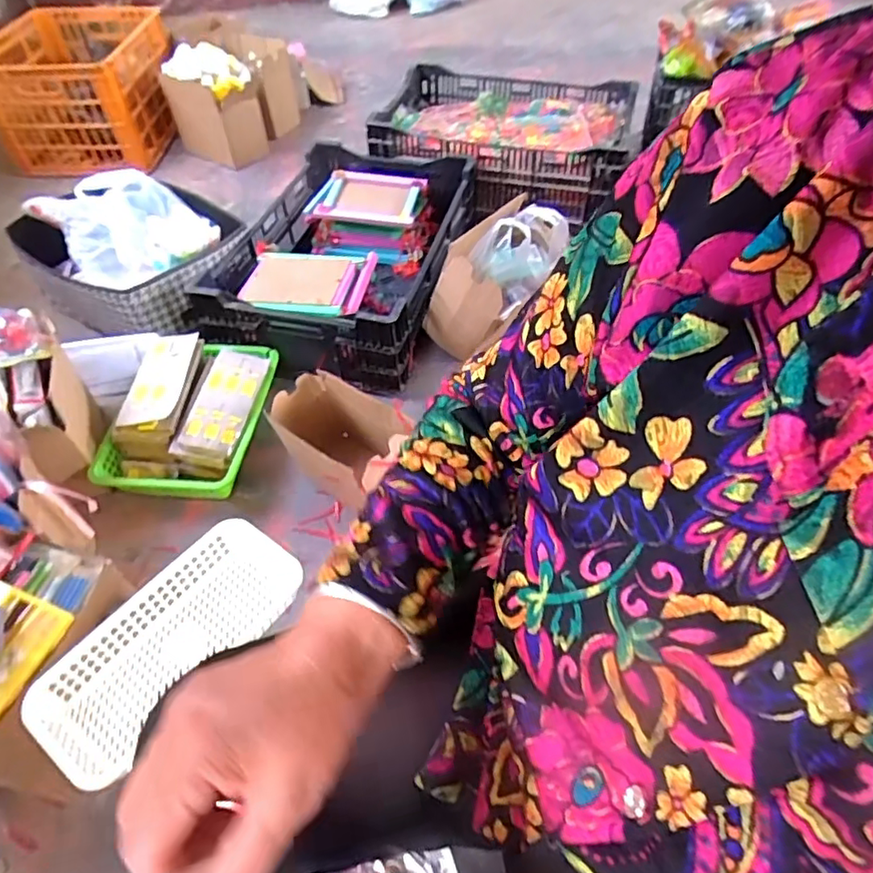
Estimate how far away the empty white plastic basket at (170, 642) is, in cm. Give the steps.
Endpoints: (48, 757), (269, 537)
True span: about 32.9 cm
Span in the image = sqrt((269 - 48)^2 + (757 - 537)^2) = 312 px
Focal length: about 580 px
Depth = focal length * true span / span in the image = 580 * 32.9 / 312 = 61.2 cm
